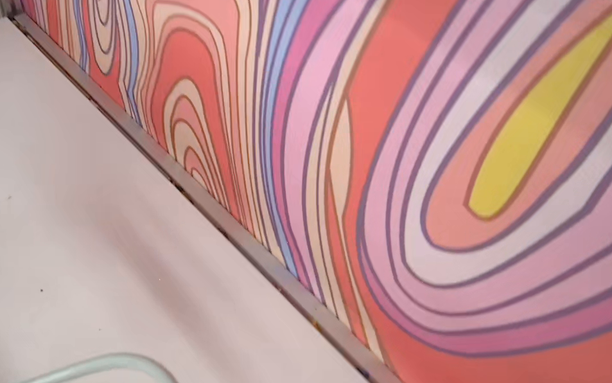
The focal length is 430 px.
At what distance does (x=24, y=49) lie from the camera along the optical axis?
1.972 ft

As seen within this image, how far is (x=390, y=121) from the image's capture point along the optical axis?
35.9 cm

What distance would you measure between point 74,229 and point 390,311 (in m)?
0.34

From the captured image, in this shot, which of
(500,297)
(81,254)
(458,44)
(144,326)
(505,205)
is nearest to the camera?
(458,44)

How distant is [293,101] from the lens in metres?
0.41

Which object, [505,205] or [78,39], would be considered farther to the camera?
[78,39]

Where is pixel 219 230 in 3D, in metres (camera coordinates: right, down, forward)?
(-0.103, 0.043, 0.496)

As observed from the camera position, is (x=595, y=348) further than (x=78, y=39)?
No

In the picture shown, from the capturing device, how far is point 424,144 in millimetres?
350

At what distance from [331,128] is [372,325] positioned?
192mm

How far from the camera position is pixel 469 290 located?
0.37 m

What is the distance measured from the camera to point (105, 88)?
60.5 centimetres

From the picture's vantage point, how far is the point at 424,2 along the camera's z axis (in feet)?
1.03

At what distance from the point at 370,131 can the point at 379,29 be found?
0.07m

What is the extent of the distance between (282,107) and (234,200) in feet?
0.46

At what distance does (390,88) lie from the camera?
0.35 m

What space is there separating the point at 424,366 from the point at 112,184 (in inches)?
14.96

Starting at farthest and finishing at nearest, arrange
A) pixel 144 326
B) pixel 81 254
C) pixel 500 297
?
pixel 81 254 → pixel 144 326 → pixel 500 297

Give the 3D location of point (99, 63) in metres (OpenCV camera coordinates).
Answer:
(-0.297, -0.174, 0.589)

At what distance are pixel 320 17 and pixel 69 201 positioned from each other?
1.059 ft

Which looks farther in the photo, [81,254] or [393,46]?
[81,254]

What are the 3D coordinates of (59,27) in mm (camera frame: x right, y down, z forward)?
(-381, -240, 623)

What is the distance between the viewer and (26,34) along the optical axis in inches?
25.40
